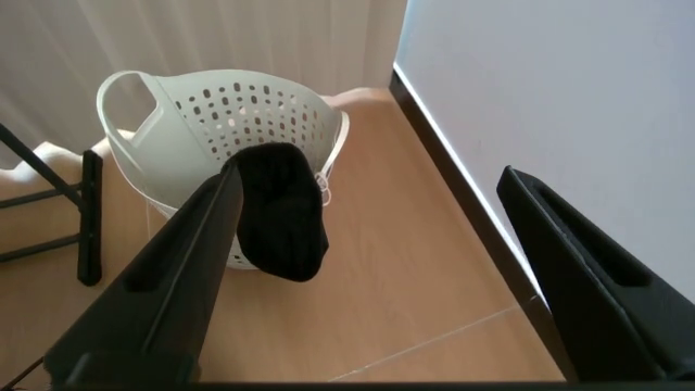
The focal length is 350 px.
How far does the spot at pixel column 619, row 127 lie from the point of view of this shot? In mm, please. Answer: 542 millimeters
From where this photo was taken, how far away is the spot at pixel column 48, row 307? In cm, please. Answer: 80.0 centimeters
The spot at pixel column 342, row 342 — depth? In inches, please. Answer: 31.2 inches
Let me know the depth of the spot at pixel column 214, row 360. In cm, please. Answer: 75.6 centimeters
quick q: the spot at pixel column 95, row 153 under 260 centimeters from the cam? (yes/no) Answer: yes
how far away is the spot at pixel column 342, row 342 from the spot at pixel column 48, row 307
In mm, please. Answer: 675 millimeters
